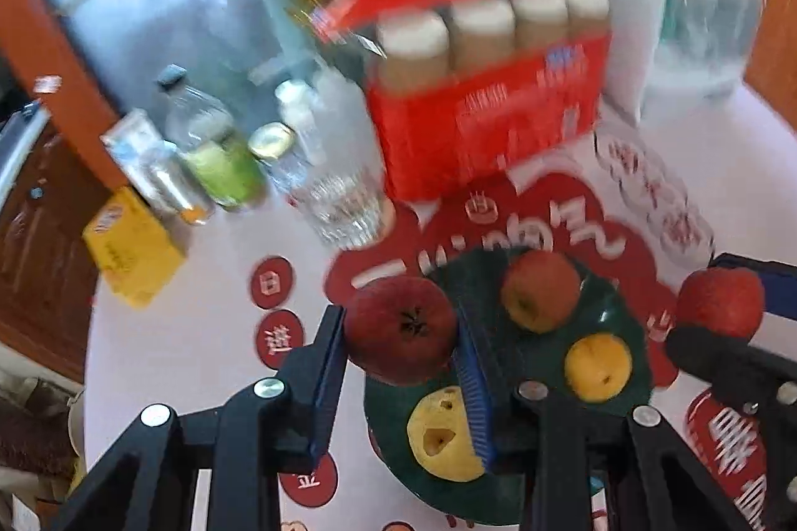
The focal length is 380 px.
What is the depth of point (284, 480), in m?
0.270
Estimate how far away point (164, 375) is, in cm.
34.3
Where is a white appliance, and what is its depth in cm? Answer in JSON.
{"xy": [684, 4], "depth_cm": 31.3}
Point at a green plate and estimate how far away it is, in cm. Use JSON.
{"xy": [635, 334], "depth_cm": 27.0}
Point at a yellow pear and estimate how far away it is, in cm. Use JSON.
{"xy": [444, 433], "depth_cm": 23.0}
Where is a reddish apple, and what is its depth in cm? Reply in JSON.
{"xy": [540, 290], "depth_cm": 27.7}
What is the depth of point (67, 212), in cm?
107.5
